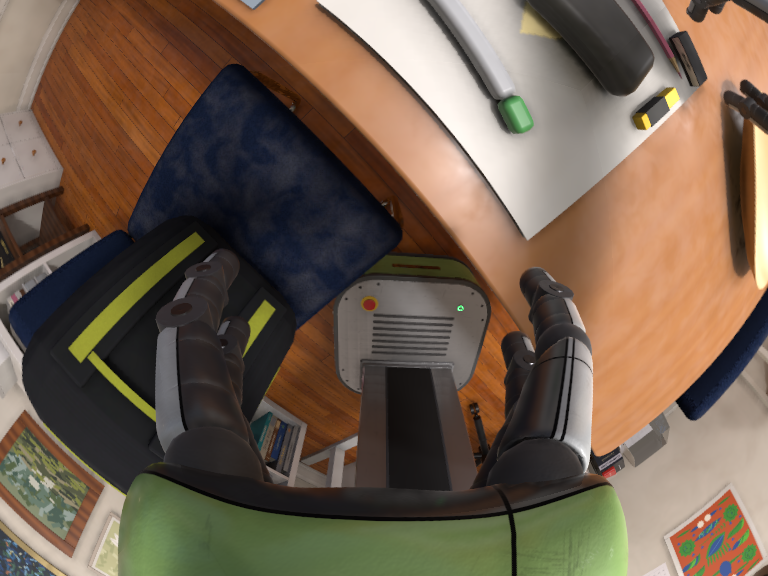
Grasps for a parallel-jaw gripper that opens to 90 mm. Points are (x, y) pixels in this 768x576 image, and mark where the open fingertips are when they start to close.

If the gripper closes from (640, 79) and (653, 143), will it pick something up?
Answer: Yes

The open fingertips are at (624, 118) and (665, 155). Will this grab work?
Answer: No

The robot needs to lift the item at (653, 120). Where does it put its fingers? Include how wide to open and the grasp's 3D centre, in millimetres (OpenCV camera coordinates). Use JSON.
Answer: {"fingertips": [[645, 88], [661, 126]], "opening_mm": 36, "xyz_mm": [215, -144, 128]}

